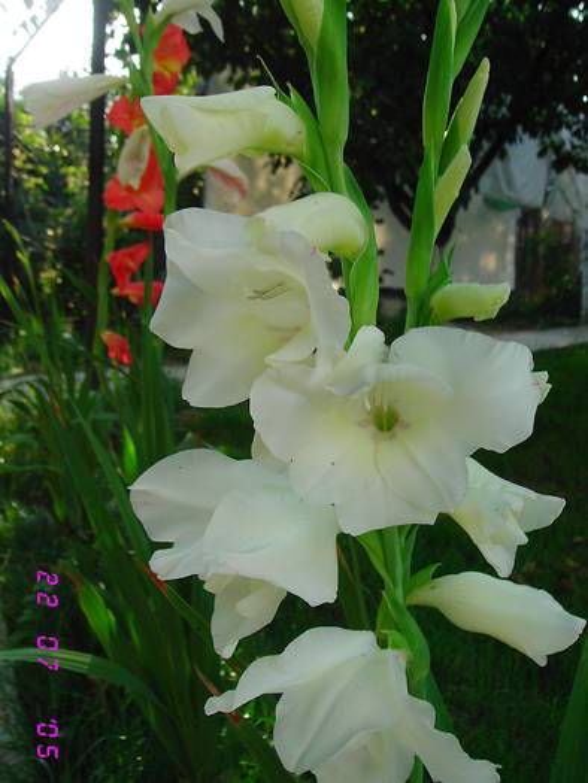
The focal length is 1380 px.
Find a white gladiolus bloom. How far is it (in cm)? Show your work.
Position in the image: (394, 422)
Edge pixels: (272, 449), (540, 384)
Size in pixels = sqrt((540 - 272)^2 + (449 - 384)^2) = 276 px
Physical size ≈ 9.5 cm
Depth = focal length * physical size / size in pixels = 1380 * 9.5 / 276 = 47.5 cm
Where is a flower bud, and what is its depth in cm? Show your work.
Position in the image: (503, 612)
Edge pixels: (421, 588), (578, 636)
Size in pixels = sqrt((578 - 421)^2 + (636 - 588)^2) = 164 px
Physical size ≈ 6.3 cm
Depth = focal length * physical size / size in pixels = 1380 * 6.3 / 164 = 53.0 cm
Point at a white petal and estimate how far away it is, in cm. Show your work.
Position in the image: (296, 665)
Edge pixels: (205, 707), (369, 631)
Size in pixels = sqrt((369 - 205)^2 + (707 - 631)^2) = 181 px
Physical size ≈ 6.4 cm
Depth = focal length * physical size / size in pixels = 1380 * 6.4 / 181 = 48.8 cm
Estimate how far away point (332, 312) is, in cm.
46.6
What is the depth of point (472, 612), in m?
0.532
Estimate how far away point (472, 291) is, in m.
0.518
